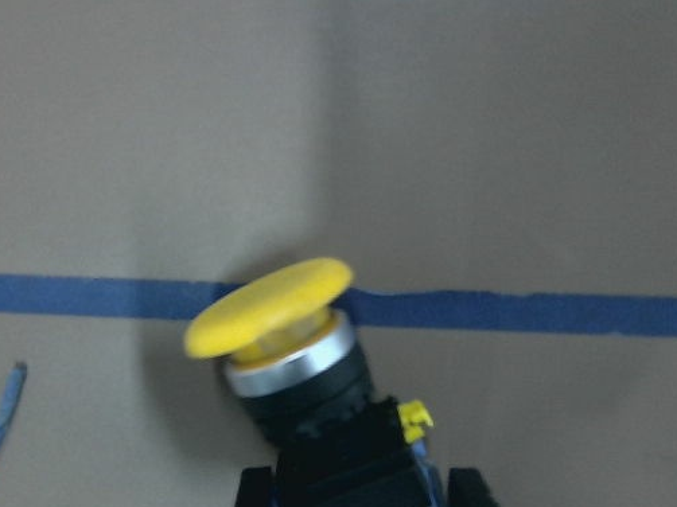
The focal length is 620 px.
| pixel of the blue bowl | blue bowl not found |
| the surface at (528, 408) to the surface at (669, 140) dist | 0.071 metres |
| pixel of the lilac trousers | can't see any lilac trousers |
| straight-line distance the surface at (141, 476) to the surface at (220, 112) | 0.095 metres |
